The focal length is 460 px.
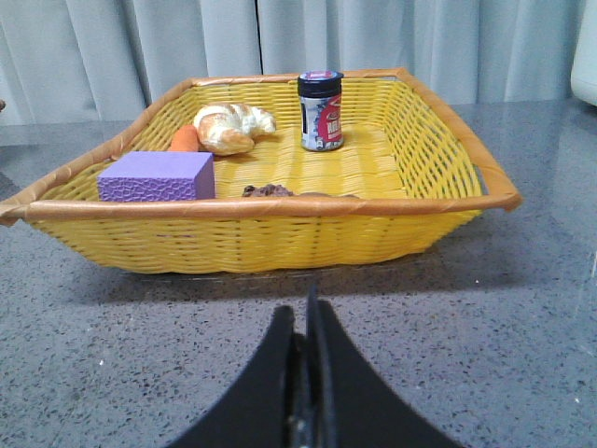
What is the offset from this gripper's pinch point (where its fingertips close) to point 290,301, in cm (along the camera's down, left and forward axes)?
(2.1, 0.6, 16.1)

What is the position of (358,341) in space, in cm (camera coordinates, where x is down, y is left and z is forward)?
(6.7, -3.3, 24.3)

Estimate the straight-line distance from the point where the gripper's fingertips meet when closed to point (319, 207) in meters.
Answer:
0.131

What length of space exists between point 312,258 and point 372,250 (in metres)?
0.037

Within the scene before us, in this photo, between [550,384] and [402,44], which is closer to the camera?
[550,384]

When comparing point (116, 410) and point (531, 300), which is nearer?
point (116, 410)

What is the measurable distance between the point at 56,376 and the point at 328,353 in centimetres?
20.2

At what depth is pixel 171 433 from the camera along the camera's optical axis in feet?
0.649

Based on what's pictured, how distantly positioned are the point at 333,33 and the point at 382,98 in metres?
0.193

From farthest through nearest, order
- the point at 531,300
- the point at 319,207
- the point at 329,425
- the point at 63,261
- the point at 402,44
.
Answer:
the point at 402,44 → the point at 63,261 → the point at 531,300 → the point at 319,207 → the point at 329,425

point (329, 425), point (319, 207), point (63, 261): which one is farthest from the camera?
point (63, 261)

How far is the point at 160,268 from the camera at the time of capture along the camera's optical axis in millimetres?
290

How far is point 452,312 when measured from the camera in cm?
25.9

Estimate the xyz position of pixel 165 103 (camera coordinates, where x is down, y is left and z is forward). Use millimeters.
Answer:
(-123, 145, 514)

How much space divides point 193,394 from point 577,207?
1.069 feet

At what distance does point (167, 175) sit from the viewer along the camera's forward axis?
0.929 ft

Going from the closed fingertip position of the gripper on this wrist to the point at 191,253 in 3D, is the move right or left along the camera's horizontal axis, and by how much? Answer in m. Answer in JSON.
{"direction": "left", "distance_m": 0.064}

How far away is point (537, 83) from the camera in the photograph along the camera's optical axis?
712mm

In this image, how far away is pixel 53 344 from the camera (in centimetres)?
25.6

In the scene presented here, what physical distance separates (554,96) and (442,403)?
67.1 centimetres

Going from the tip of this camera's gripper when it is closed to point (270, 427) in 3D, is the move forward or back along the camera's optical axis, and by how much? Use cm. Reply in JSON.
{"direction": "back", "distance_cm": 5.1}

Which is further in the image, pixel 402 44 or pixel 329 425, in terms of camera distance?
pixel 402 44

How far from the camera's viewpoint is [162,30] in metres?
0.714

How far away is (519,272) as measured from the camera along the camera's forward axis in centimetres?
29.2

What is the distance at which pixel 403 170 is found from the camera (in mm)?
433

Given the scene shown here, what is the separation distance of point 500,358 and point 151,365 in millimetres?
174

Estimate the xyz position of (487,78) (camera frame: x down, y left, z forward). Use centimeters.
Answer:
(-20.9, -29.9, 72.1)
